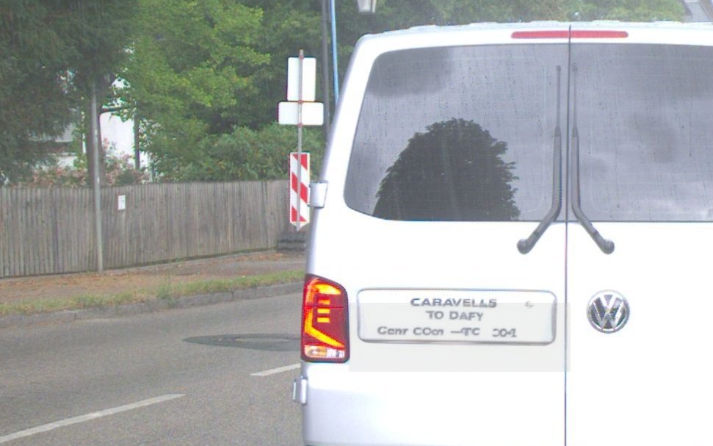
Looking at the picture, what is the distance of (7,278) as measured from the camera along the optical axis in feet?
89.4

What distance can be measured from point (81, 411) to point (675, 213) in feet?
26.0

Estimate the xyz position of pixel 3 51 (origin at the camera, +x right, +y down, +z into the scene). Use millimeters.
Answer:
(-3775, -1823, 26969)

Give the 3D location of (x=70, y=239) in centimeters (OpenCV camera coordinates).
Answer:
(-325, 18, 2866)

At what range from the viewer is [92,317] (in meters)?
22.9

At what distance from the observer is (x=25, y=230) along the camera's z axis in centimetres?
2773

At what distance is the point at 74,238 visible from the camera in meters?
28.7

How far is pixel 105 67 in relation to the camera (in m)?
28.7

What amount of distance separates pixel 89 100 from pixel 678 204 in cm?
2158

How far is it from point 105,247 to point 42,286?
9.43 feet

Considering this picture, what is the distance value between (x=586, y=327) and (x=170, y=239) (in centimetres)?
2369

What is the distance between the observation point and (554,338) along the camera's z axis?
7974mm

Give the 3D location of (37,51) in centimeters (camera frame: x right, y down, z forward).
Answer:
(-347, -185, 2745)

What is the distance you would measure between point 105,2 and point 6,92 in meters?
2.06

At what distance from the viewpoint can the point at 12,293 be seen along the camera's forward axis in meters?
25.5

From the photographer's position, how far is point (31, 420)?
14.8 m

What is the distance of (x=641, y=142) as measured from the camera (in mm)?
7970
